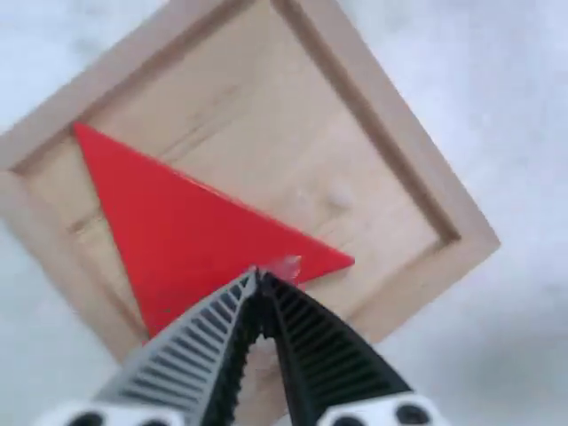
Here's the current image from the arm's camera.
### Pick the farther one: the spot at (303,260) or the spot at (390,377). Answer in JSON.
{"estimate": "spot at (303,260)"}

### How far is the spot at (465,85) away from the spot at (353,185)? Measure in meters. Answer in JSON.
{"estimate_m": 0.049}

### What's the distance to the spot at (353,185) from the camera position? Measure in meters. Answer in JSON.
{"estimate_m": 0.127}

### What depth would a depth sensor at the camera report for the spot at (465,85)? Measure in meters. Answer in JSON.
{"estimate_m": 0.131}

